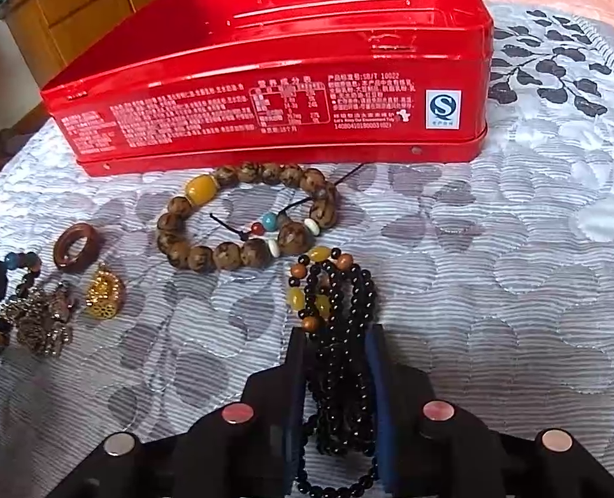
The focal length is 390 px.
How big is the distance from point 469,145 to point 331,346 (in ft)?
0.36

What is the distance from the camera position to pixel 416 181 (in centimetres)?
16.8

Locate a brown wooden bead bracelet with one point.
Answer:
(247, 219)

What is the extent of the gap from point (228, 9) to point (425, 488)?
1.316 feet

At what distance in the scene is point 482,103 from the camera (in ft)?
0.48

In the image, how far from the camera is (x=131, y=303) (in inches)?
6.13

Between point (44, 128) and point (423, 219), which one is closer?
point (423, 219)

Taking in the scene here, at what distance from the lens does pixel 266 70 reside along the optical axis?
15.0 centimetres

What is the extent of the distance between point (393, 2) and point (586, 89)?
191mm

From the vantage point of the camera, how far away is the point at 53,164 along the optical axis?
0.26 metres

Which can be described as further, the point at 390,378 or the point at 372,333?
the point at 372,333

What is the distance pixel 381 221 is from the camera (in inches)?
6.20

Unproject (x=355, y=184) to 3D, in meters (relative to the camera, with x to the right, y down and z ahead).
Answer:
(0.022, -0.029, 0.174)

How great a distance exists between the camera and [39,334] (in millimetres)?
151

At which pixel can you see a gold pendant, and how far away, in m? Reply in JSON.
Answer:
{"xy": [104, 295], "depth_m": 0.154}

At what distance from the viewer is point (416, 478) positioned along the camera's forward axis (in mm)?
63

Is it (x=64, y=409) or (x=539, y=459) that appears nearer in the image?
(x=539, y=459)

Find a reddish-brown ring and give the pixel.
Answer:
(78,247)

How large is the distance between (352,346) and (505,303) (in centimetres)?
5.6

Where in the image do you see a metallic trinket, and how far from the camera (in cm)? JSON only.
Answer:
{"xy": [40, 320], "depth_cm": 15.6}

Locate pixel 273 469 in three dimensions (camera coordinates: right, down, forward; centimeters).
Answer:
(-0.7, 4.3, 6.7)

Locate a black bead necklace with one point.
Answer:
[342, 378]
